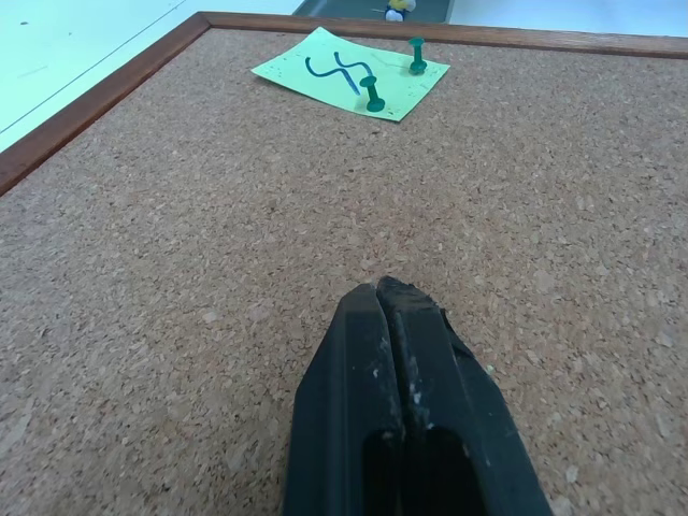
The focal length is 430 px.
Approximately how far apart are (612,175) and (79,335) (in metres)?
0.163

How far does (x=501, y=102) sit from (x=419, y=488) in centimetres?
15.3

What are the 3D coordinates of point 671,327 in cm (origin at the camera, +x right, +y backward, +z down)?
(7.8, -9.9, 1.6)

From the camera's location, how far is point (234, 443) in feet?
0.285

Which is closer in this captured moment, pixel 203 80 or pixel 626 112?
pixel 626 112

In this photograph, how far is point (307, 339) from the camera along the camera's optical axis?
102 mm

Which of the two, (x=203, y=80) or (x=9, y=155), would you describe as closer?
(x=9, y=155)

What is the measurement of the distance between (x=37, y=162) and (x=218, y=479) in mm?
143

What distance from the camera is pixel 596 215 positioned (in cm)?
12.4

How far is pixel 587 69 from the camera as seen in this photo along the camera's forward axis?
181mm

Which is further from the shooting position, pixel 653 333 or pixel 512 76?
pixel 512 76

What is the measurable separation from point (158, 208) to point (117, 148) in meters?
0.044

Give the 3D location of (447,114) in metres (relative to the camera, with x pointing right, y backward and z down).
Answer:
(0.041, -0.164, -0.057)

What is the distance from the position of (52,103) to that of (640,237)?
0.242m

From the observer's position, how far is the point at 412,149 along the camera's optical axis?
0.490 ft

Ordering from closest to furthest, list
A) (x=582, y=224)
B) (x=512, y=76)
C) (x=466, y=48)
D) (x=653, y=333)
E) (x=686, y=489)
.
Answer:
(x=686, y=489) < (x=653, y=333) < (x=582, y=224) < (x=512, y=76) < (x=466, y=48)

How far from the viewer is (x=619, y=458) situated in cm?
8.1

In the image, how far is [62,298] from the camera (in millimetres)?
114

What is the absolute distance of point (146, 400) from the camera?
0.094m

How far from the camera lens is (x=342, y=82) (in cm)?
18.4

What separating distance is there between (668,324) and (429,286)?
0.057 metres

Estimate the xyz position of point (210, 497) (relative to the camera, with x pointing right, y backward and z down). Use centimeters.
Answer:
(-2.6, -8.1, 4.6)

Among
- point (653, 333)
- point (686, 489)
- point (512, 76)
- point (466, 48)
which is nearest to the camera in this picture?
point (686, 489)
